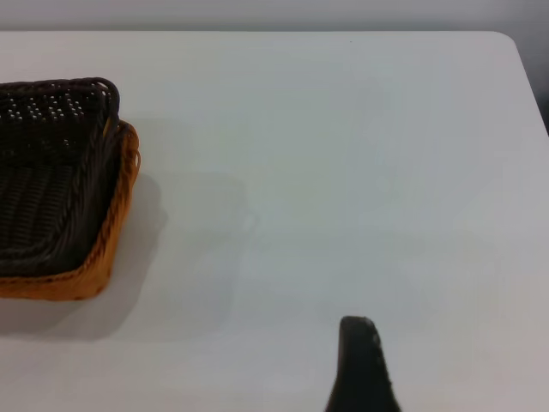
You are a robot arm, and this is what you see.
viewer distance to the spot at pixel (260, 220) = 562 millimetres.
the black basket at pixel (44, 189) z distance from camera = 568 millimetres.
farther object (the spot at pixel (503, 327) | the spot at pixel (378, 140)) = The spot at pixel (378, 140).
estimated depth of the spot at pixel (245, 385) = 465 millimetres.
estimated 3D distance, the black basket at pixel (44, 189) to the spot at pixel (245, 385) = 303 millimetres.
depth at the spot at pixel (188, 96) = 667 millimetres.
